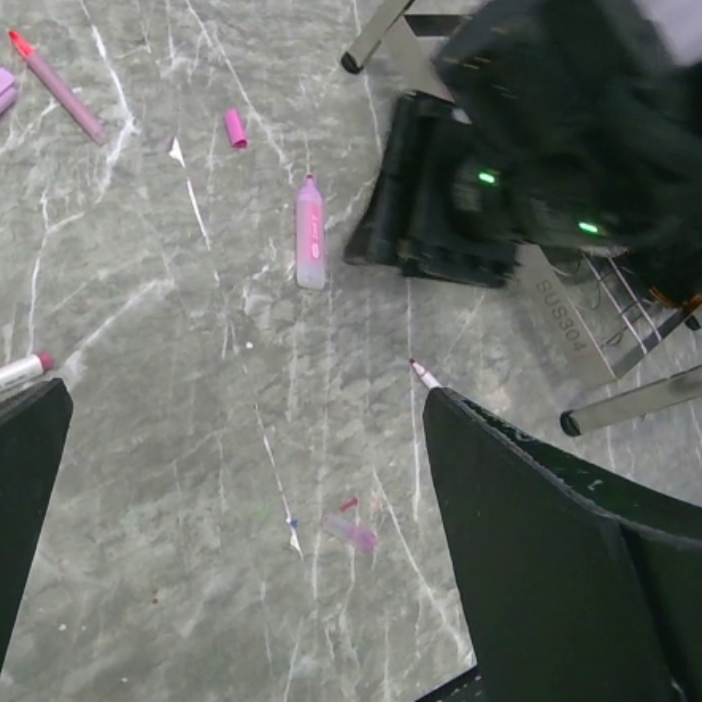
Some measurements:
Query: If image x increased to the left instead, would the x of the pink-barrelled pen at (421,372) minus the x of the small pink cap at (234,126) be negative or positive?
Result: Negative.
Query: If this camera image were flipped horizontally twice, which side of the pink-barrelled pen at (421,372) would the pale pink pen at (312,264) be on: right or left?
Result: Left.
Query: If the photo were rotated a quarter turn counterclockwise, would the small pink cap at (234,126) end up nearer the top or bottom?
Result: Bottom.
